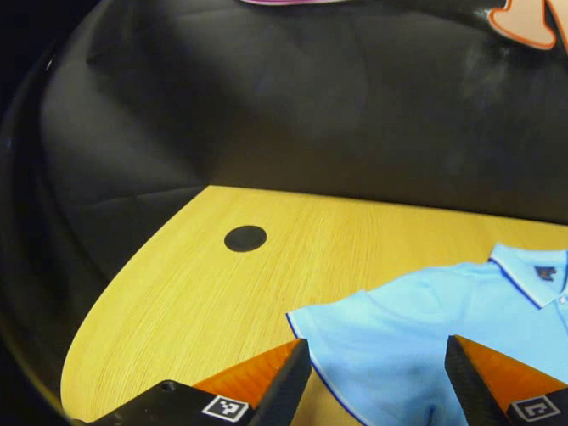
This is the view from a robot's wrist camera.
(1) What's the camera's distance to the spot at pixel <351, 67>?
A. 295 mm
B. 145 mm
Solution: A
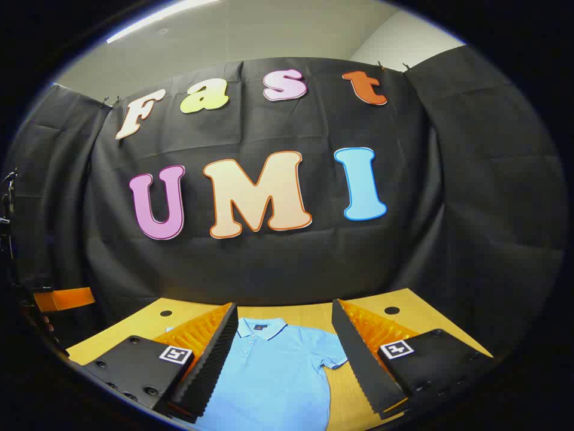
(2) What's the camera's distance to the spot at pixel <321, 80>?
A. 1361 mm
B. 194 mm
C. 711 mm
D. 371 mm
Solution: C
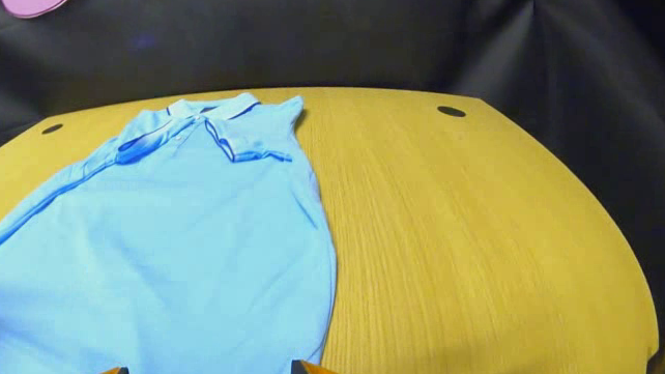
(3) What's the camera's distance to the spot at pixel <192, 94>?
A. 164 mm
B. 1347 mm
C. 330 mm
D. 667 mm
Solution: D
